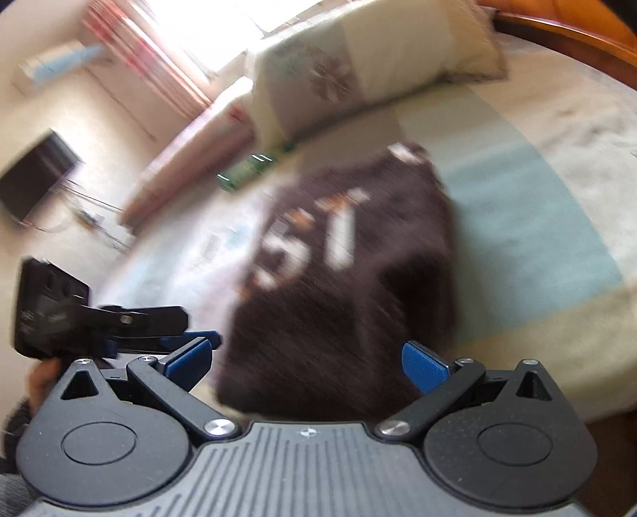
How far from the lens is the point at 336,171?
0.34m

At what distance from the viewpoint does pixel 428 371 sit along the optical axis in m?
0.10

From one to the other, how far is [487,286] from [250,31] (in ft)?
9.26

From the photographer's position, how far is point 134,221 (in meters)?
1.43

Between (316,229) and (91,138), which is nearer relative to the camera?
(316,229)

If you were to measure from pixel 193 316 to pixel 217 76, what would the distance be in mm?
2706

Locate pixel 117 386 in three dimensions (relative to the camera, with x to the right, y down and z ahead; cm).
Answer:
(-5.8, 3.5, 7.3)

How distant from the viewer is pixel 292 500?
0.04 meters

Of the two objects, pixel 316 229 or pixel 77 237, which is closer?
pixel 316 229

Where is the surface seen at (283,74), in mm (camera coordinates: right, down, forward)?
(-62, -482, 619)

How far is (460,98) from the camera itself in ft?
1.44

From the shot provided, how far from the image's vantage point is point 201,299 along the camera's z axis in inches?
20.31

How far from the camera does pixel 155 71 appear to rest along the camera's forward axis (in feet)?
6.76

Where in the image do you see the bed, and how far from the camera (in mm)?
(538, 223), 224 mm

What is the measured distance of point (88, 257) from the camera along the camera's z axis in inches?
70.46

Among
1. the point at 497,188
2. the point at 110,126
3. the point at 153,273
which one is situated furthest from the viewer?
the point at 110,126

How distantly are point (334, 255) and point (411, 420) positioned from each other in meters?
0.20

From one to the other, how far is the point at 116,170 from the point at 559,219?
110.90 inches
